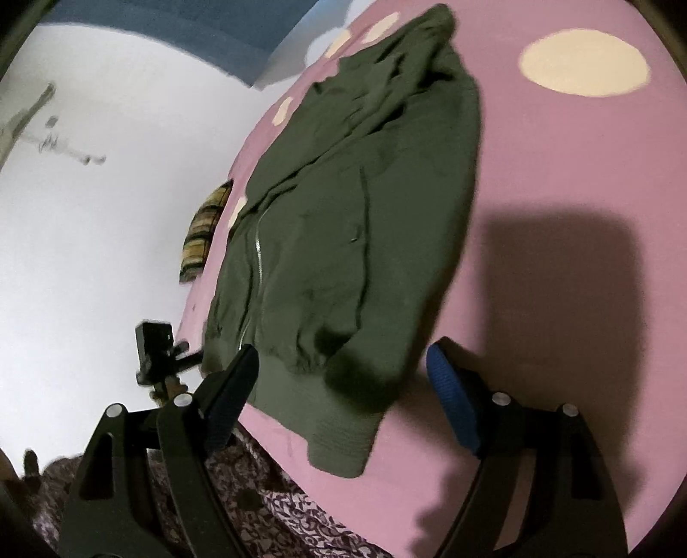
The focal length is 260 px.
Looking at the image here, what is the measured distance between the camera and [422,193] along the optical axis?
5.86 inches

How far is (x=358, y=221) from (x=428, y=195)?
0.05 metres

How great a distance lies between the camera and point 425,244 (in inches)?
5.40

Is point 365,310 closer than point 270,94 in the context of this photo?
Yes

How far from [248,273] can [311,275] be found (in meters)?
0.14

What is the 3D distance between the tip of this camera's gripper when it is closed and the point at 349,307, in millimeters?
34

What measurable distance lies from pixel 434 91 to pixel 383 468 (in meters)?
0.27

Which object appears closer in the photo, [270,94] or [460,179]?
[460,179]

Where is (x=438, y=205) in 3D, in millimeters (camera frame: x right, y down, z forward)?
(53, -41, 138)

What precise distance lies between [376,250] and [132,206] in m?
1.44

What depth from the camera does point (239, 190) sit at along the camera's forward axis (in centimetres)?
75.6

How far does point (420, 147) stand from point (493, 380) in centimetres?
15.1

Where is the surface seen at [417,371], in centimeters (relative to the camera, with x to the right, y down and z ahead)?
(3.8, 4.7, 12.6)

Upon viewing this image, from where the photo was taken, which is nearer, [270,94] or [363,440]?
[363,440]

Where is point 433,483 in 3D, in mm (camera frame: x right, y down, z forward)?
(42, 96, 92)

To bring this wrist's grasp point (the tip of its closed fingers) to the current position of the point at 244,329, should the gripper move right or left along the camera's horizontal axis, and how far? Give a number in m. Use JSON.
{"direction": "left", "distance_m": 0.116}

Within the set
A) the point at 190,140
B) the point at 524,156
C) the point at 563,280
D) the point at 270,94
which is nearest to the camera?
the point at 563,280

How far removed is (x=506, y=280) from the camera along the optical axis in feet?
0.34

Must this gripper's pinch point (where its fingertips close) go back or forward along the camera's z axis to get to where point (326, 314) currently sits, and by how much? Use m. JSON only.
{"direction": "forward", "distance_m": 0.037}

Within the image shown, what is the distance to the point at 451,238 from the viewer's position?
0.13 metres

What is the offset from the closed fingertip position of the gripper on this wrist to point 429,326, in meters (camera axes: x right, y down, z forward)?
(0.042, -0.013, 0.000)

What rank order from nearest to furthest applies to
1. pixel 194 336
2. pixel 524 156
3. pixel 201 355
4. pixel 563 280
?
1. pixel 563 280
2. pixel 524 156
3. pixel 201 355
4. pixel 194 336

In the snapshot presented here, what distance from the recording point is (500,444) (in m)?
0.05

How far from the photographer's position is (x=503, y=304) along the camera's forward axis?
0.337 ft

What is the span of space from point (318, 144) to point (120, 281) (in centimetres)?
126.7

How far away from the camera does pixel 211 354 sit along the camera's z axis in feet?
1.31

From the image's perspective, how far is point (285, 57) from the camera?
2.438 feet
